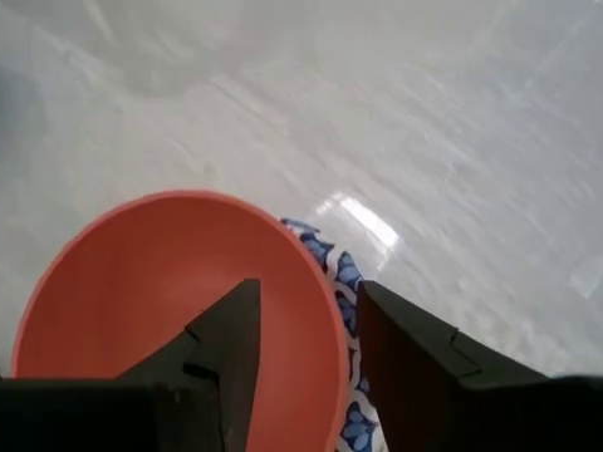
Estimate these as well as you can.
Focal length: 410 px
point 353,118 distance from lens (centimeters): 35.6
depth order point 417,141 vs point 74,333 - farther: point 417,141
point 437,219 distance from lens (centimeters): 32.2
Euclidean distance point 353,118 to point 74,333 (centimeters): 27.0
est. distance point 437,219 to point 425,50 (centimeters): 16.0
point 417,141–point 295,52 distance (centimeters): 14.4
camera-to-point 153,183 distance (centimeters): 35.3
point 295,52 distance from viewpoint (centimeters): 38.4
